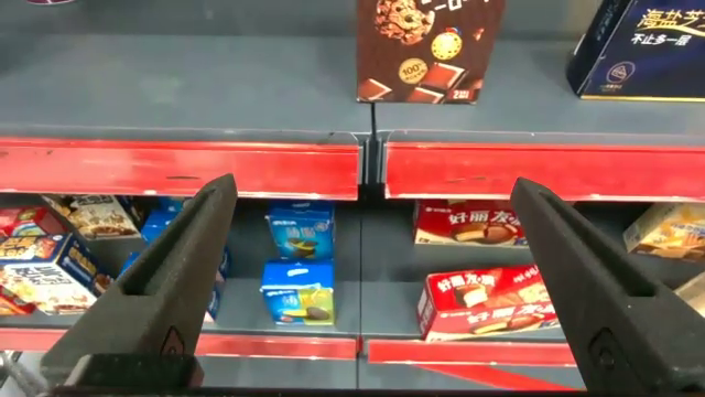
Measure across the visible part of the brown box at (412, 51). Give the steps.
True size ~ 8.6 cm
Endpoints: (357, 51), (490, 51)
Apparent size = 490 - 357 = 133 px
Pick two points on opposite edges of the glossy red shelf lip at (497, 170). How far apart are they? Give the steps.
True size ~ 21.3 cm
Endpoints: (387, 169), (696, 173)
Apparent size = sqrt((696 - 387)**2 + (173 - 169)**2) = 309 px
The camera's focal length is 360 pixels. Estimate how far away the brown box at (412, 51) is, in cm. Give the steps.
Distance = focal length * true size / apparent size = 360 * 8.6 / 133 = 23.3 cm
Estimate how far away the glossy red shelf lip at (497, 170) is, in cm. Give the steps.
Distance = focal length * true size / apparent size = 360 * 21.3 / 309 = 24.8 cm
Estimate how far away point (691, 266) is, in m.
0.619
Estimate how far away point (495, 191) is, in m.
0.255
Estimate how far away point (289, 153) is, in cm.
24.7
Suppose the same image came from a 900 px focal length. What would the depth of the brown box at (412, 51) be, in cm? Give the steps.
Distance = focal length * true size / apparent size = 900 * 8.6 / 133 = 58.2 cm
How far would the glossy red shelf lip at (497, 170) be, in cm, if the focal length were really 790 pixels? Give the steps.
Distance = focal length * true size / apparent size = 790 * 21.3 / 309 = 54.5 cm
